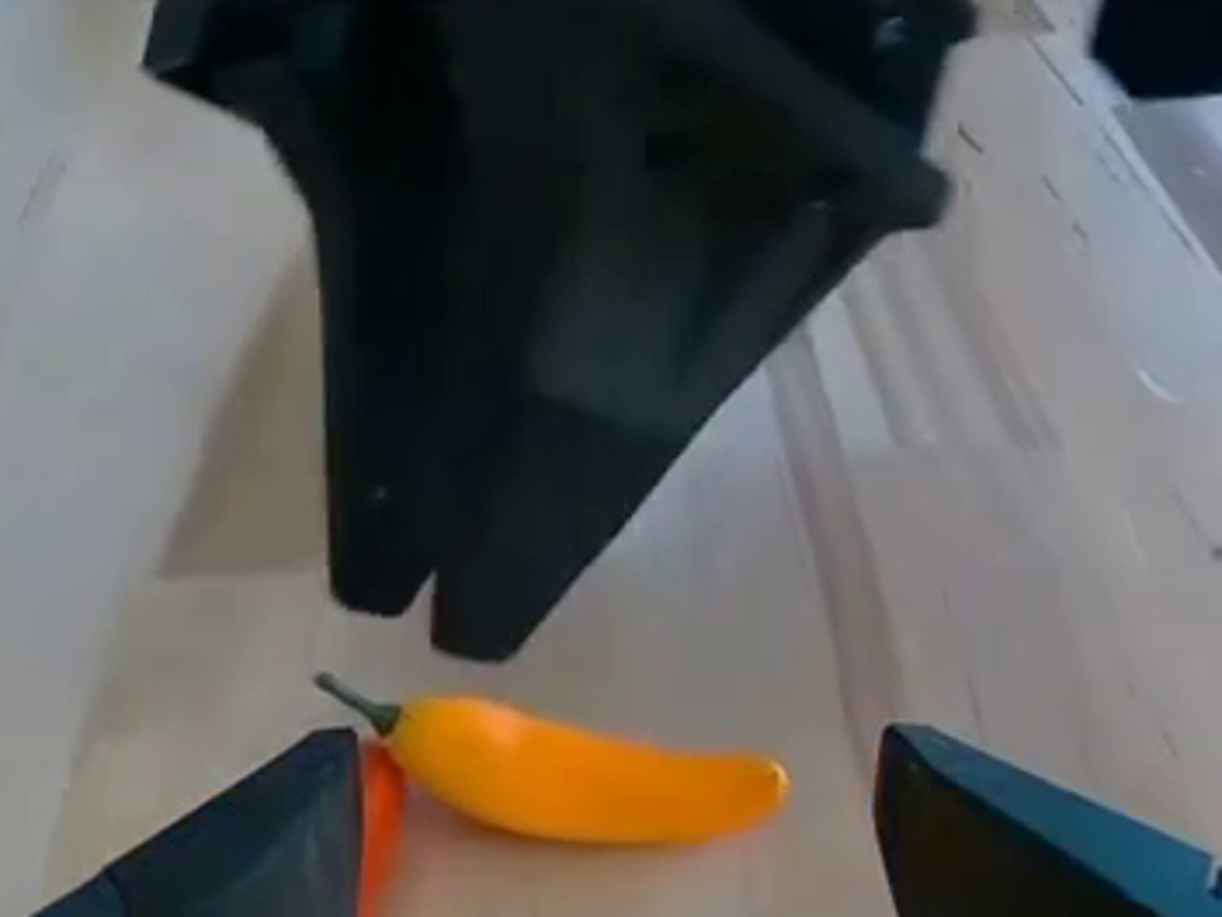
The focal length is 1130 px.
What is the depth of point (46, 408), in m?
0.231
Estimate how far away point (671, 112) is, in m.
0.118
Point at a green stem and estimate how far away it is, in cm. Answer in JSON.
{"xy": [362, 703], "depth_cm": 17.7}
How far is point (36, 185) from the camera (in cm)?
28.7
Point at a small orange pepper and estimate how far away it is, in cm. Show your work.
Position in the image: (539, 776)
Opposite edges: (531, 836), (554, 724)
Size in the image = sqrt((554 - 531)**2 + (836 - 724)**2) = 114 px
Actual size ~ 1.6 cm
Distance = focal length * actual size / size in the image = 1130 * 1.6 / 114 = 15.9 cm
